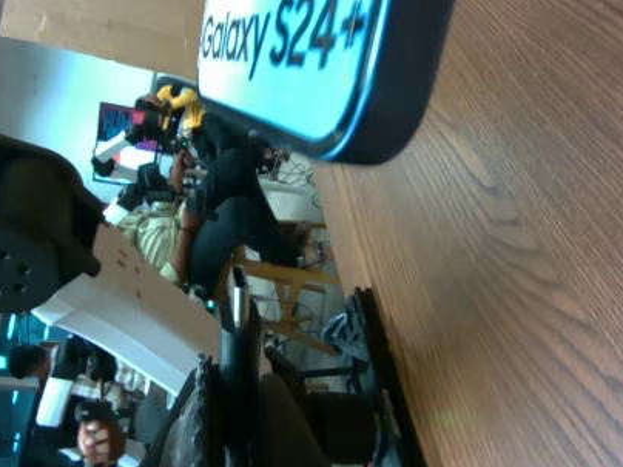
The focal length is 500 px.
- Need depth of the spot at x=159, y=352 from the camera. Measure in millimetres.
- Roughly 330 mm from the viewpoint.
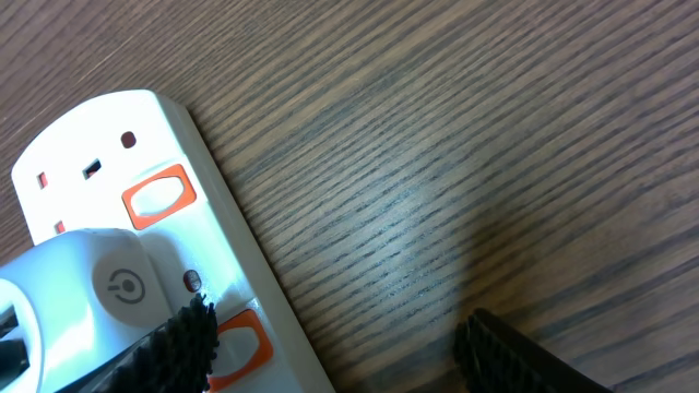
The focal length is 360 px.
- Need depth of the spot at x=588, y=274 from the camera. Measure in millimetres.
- Roughly 102 mm from the viewpoint.
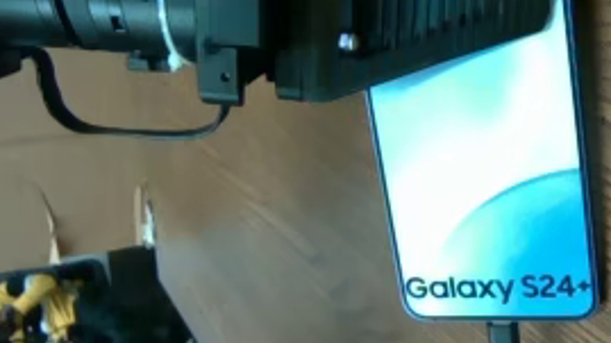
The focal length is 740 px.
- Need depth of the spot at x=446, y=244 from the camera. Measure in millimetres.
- Roughly 274 mm from the viewpoint.
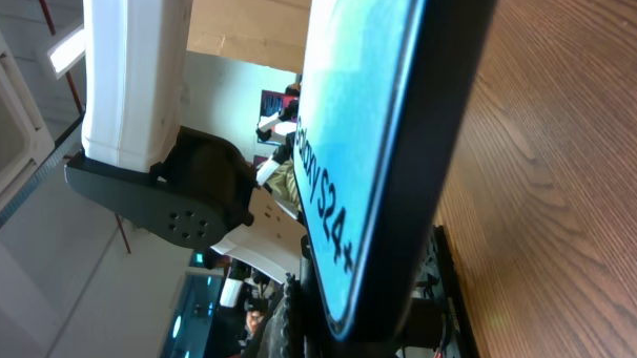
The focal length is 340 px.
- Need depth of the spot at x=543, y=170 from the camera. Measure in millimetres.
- Roughly 357 mm from the viewpoint.
